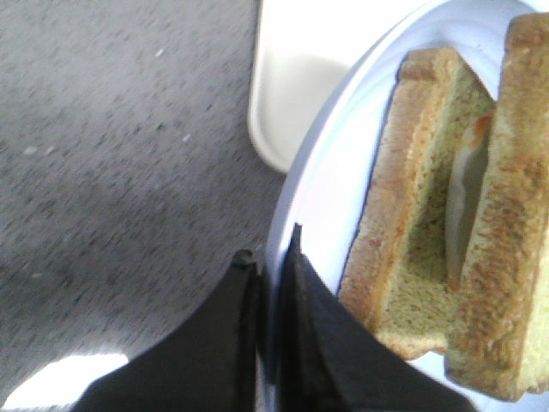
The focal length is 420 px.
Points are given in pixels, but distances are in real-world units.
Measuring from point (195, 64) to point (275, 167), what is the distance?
0.083m

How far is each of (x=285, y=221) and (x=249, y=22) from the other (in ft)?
0.723

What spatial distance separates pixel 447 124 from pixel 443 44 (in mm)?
37

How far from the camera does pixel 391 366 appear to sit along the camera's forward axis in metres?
0.068

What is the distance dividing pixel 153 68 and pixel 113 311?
0.140m

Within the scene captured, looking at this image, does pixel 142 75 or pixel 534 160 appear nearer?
pixel 534 160

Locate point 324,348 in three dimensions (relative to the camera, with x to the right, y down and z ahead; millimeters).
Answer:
(8, 27, 71)

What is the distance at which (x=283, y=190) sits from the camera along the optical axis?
11.8 cm

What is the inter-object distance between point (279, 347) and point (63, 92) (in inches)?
7.42

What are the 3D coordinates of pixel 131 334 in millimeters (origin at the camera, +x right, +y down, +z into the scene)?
(-75, 77, 222)

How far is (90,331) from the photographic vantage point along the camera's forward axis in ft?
0.699

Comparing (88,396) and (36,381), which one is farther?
(36,381)

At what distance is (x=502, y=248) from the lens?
4.99 inches

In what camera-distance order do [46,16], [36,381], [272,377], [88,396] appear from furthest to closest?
[46,16] → [36,381] → [272,377] → [88,396]

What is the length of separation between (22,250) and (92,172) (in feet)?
0.164

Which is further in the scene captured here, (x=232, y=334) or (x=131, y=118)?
(x=131, y=118)

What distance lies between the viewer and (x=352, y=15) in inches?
13.52

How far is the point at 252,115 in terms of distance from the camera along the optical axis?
27.4 cm

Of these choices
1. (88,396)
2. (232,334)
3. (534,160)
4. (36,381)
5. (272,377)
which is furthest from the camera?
(36,381)

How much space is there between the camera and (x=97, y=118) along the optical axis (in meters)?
0.232

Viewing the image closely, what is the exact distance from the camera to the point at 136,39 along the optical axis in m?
0.251

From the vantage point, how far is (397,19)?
37.2cm

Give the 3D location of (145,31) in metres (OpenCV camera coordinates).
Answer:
(-0.078, -0.093, 0.254)
